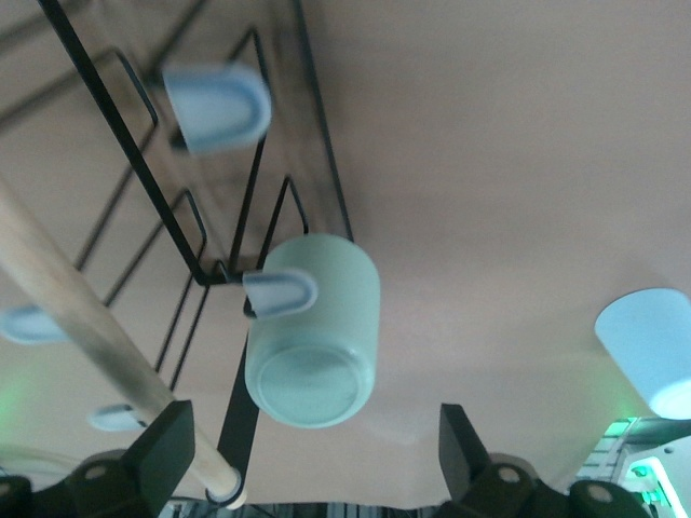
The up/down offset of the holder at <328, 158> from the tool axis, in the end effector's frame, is 0.11 m up.
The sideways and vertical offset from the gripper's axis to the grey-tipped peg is 0.01 m left and 0.05 m up.
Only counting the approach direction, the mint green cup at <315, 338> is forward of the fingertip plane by 0.03 m.
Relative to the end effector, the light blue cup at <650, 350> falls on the right.
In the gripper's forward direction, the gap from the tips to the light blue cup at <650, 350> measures 0.15 m.
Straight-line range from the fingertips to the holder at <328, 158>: 0.17 m.
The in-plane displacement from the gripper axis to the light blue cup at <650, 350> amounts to 0.25 m right and 0.03 m down.
